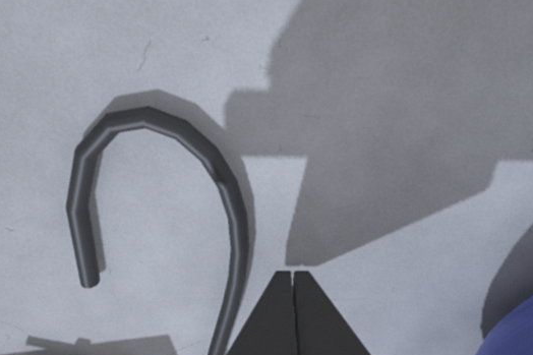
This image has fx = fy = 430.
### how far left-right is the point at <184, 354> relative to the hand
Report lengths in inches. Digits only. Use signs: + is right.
-1.6

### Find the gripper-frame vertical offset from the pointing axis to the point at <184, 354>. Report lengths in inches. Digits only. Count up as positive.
-1.8

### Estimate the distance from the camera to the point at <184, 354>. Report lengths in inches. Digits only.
6.4

